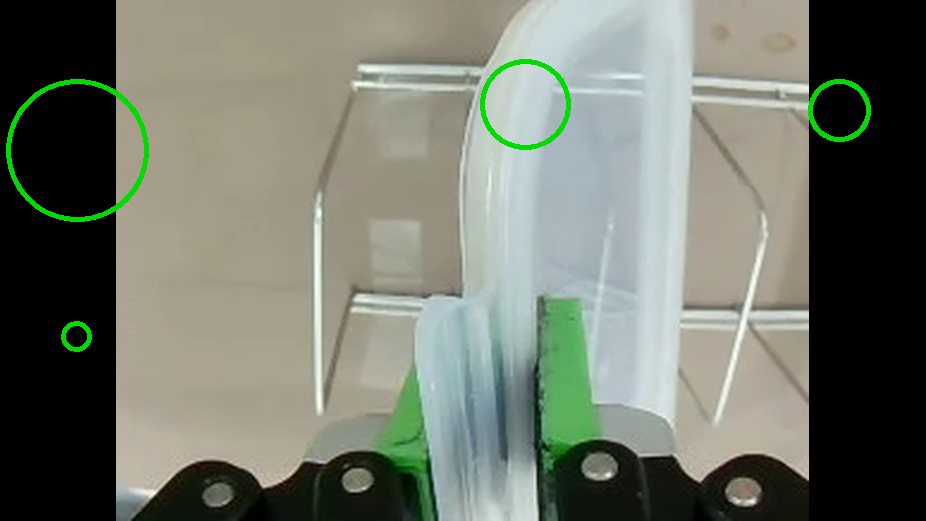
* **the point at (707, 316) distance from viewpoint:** 0.333 m
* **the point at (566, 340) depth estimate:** 0.138 m
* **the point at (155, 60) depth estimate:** 0.289 m
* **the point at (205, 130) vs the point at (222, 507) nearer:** the point at (222, 507)
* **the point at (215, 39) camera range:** 0.286 m
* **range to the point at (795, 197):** 0.313 m
